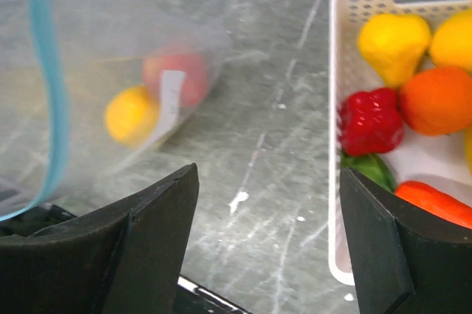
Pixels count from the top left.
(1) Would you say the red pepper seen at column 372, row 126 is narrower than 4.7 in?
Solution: Yes.
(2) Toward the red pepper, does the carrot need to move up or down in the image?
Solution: Up.
